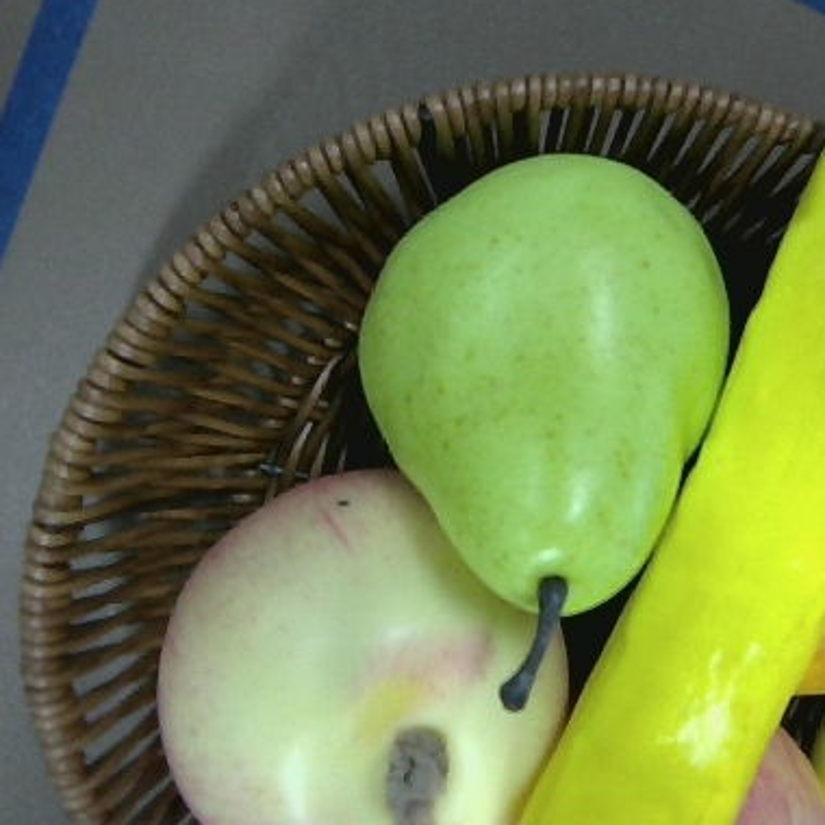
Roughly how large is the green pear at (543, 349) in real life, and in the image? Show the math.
Physical size ≈ 7.6 cm
Edges: (458, 548), (622, 165)
Apparent size = √((622 - 458)² + (548 - 165)²) = 417 px
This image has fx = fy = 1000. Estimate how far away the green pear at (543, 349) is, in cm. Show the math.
Distance from the camera = focal length · physical size / apparent size = 1000 · 7.6 / 417 = 18.2 cm
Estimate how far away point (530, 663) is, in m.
0.153
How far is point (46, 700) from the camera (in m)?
0.200
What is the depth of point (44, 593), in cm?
19.6
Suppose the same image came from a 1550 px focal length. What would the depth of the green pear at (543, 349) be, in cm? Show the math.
Distance from the camera = focal length · physical size / apparent size = 1550 · 7.6 / 417 = 28.2 cm
